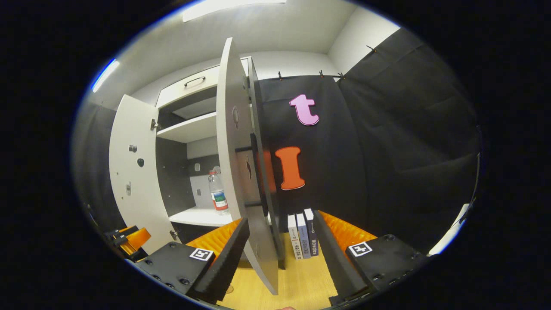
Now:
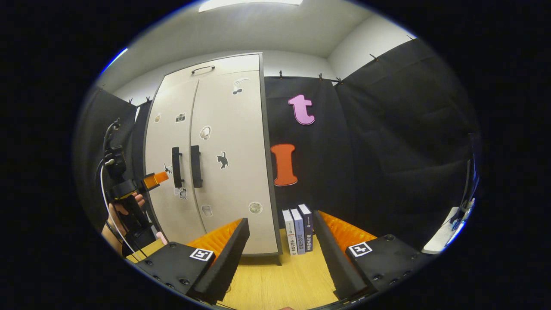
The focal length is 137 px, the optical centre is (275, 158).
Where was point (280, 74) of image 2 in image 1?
[278, 75]
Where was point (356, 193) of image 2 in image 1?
[367, 194]
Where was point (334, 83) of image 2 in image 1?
[336, 79]
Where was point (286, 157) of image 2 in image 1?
[292, 160]
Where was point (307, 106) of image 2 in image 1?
[310, 106]
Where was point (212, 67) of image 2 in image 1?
[203, 78]
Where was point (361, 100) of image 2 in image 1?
[365, 94]
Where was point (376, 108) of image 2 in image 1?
[381, 101]
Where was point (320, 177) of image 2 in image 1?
[328, 179]
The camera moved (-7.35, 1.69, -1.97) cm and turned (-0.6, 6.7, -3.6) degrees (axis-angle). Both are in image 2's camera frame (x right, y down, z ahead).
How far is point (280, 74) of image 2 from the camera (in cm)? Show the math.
Match in image 1: (278, 75)
Lens distortion: too large to triangulate
Estimated depth ≈ 102.5 cm
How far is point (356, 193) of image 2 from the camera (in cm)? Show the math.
Match in image 1: (367, 194)
Lens distortion: too large to triangulate
Estimated depth ≈ 94.0 cm
